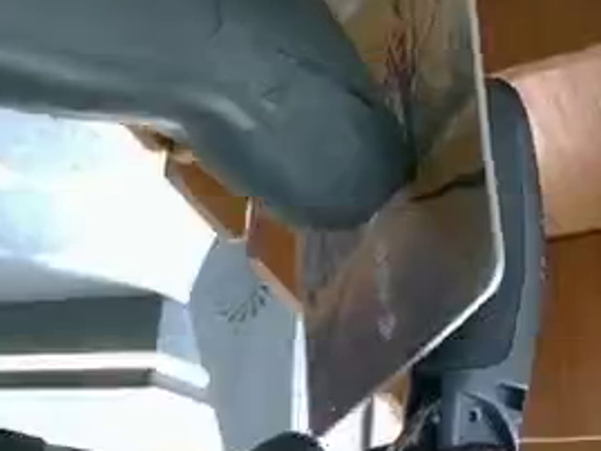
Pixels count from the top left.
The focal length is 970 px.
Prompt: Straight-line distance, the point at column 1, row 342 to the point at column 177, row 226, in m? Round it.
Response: 1.20 meters

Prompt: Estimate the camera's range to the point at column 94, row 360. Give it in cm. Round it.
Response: 344 centimeters

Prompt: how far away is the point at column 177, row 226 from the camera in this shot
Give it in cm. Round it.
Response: 274 centimeters

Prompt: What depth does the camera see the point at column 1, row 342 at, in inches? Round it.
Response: 142 inches

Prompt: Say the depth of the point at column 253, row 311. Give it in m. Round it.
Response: 1.46 meters

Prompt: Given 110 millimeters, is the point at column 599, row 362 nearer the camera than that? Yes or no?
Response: no

